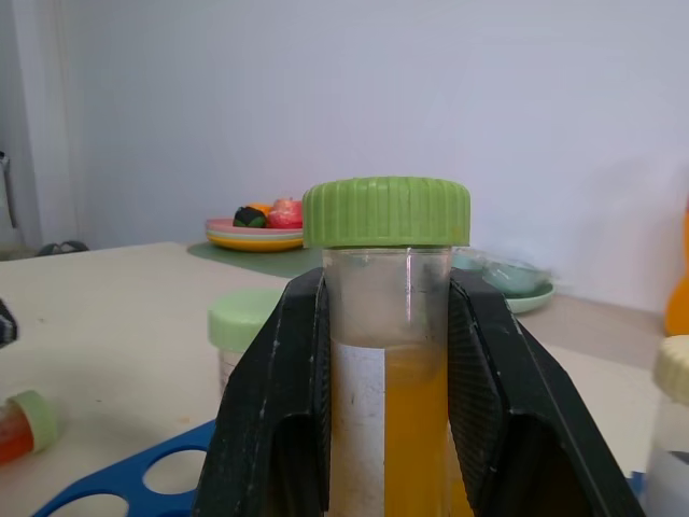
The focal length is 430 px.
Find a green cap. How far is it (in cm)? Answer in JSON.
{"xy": [393, 210], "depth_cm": 7.5}
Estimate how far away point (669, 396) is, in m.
0.123
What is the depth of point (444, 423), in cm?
8.4
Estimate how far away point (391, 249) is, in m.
0.077
